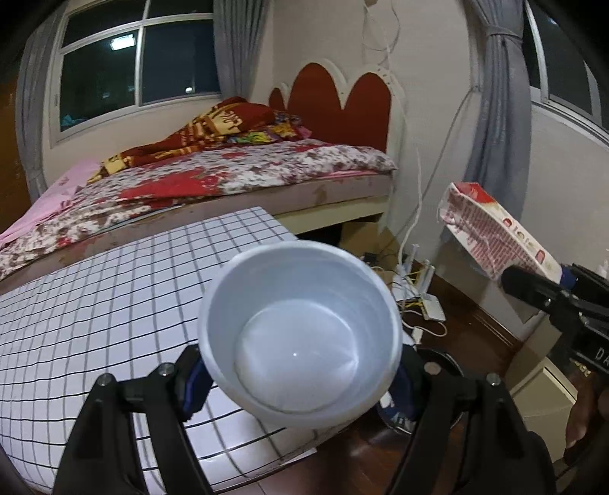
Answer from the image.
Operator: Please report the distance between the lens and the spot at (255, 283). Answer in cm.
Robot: ~11.5 centimetres
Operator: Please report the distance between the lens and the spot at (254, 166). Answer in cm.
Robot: ~70.6 centimetres
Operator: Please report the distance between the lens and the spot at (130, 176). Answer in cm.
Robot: ~77.8 centimetres
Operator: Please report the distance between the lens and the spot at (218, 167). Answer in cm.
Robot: ~72.4 centimetres
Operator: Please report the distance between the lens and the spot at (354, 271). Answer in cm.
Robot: ~10.9 centimetres
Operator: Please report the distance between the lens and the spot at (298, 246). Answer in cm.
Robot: ~11.4 centimetres
